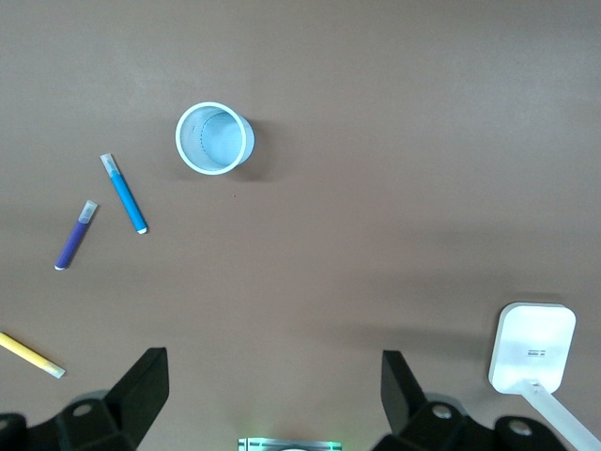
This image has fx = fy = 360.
Question: how far away is the surface at [276, 176] from the camera in this shot
Answer in mm. No need to be exact. Number only.
Answer: 565

Question: Distance from the surface at [544, 81] to the surface at [551, 410]? Answer in mm. No need to be exact. Number only.
Answer: 490

Question: I'm wondering how far the surface at [562, 351] is from the surface at [532, 185]. Answer in mm. No need to be exact. Number only.
Answer: 288

Question: How much distance separates the camera from the surface at [562, 351]? Answer in mm. No need to be exact. Number only.
Answer: 604

